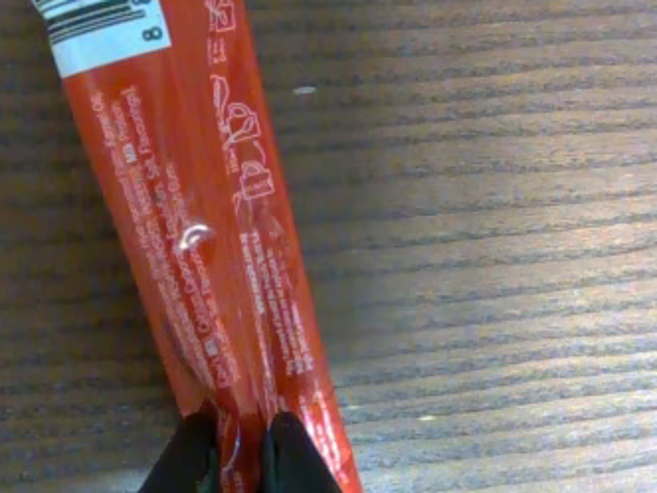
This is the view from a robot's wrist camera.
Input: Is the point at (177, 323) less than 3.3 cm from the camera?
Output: No.
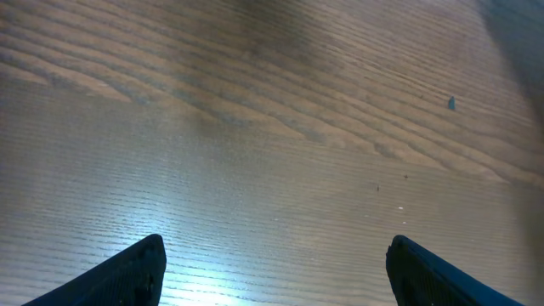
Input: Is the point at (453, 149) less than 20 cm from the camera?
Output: No.
